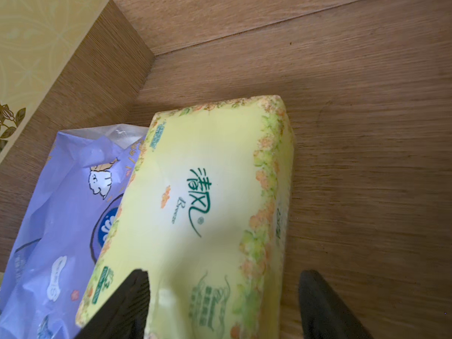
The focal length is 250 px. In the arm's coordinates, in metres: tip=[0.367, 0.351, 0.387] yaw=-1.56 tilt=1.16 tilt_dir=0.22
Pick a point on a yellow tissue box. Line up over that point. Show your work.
Yellow tissue box: at (198, 229)
Spot straight below the gripper: (221, 283)
Gap right in the image ≈ -0.011 m
Gap up in the image ≈ 0.020 m
Image right, in the arm's axes = (cos(yaw), sin(yaw)) = (cos(-1.56), sin(-1.56)) = (0.011, -1.000)
Image up, in the arm's axes = (-sin(yaw), cos(yaw)) = (1.000, 0.011)
Move = gap right · image right + gap up · image up = -0.011 · (0.011, -1.000) + 0.020 · (1.000, 0.011) = (0.020, 0.011) m
New position = tip + move = (0.367, 0.351) + (0.020, 0.011) = (0.387, 0.362) m
Distance to move = √(0.020² + 0.011²) = 0.023 m
Lined up before moving (within 0.02 m)? 0.023 ≥ 0.02, so no
